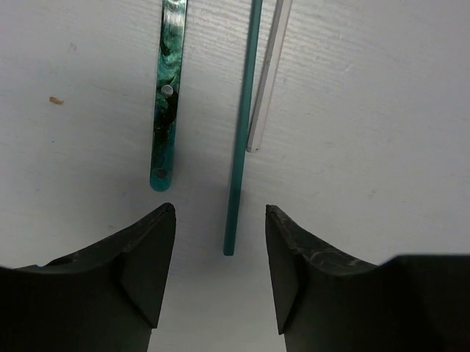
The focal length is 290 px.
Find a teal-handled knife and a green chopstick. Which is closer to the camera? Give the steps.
Teal-handled knife: pixel (178, 23), depth ≈ 14.2 cm
Green chopstick: pixel (233, 194), depth ≈ 18.0 cm
Depths: 14.2 < 18.0
Closer to the camera: teal-handled knife
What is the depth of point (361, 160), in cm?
18.2
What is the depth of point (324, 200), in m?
0.189
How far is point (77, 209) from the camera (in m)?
0.174
